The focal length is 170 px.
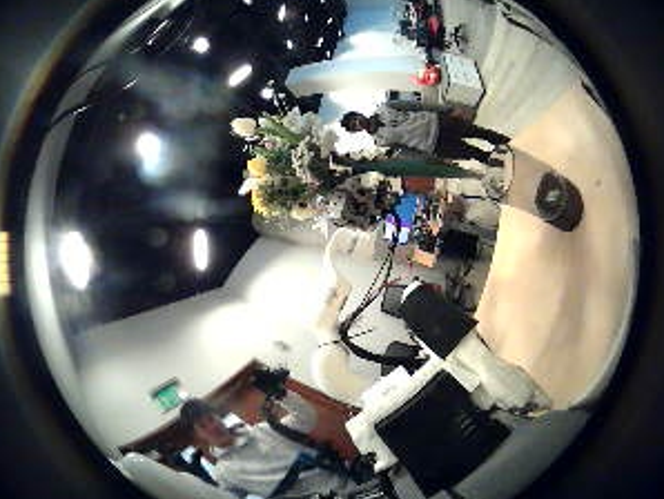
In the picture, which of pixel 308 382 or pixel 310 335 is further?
pixel 310 335

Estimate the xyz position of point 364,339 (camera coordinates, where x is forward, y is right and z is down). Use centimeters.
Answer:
(187.9, 39.2, 109.8)

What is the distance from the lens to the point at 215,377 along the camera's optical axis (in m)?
1.15

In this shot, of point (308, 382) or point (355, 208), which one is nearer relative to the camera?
point (355, 208)

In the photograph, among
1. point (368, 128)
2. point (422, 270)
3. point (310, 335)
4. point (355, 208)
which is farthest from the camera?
point (422, 270)

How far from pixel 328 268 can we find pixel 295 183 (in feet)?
0.87

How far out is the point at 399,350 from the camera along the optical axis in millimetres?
1407

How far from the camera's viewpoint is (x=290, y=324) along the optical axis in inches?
80.92

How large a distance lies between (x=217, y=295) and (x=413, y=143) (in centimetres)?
326.3

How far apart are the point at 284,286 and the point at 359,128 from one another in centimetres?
229.5

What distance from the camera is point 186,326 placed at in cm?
161.5

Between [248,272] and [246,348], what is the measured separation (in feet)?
4.85

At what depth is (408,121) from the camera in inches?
40.94

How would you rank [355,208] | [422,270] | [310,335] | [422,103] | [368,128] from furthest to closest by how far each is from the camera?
[422,270] > [310,335] > [368,128] > [422,103] > [355,208]

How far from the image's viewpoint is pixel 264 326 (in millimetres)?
1978

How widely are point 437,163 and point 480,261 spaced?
1.98 meters

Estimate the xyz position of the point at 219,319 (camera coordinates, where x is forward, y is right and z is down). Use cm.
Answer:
(191.3, -152.5, 96.3)

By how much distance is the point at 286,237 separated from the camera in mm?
3093

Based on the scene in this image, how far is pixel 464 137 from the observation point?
39.83 inches

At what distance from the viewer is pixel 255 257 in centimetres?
305.1

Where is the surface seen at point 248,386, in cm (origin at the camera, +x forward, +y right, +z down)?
(120.6, -79.1, 131.1)

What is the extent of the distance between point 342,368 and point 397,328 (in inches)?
75.45

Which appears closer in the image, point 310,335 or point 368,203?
point 368,203
